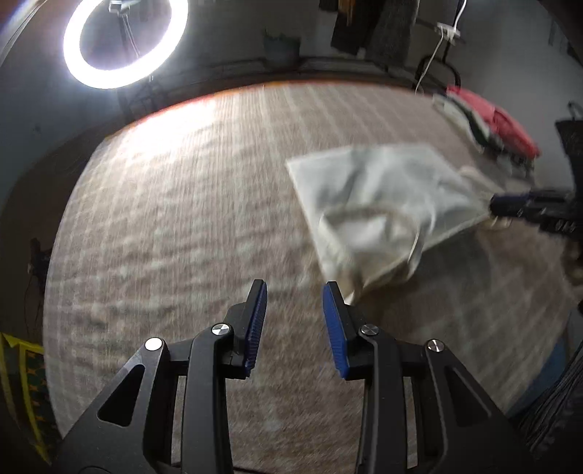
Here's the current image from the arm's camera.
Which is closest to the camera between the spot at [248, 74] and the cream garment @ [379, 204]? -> the cream garment @ [379, 204]
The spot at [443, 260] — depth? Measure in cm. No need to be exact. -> about 19 cm
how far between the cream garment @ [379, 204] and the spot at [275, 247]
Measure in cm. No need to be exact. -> about 12 cm
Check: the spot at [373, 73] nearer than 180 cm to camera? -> yes
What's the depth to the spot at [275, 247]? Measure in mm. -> about 205 mm
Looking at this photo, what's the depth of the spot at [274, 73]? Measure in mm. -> about 705 mm
